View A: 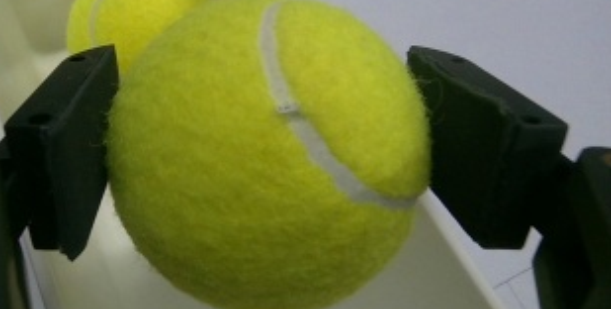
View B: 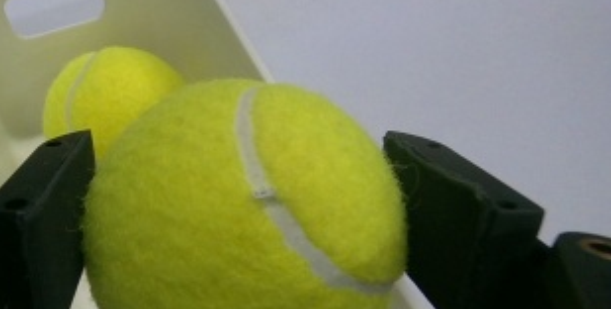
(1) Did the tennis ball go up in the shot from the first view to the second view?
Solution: no
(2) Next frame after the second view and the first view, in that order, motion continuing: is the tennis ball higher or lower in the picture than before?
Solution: higher
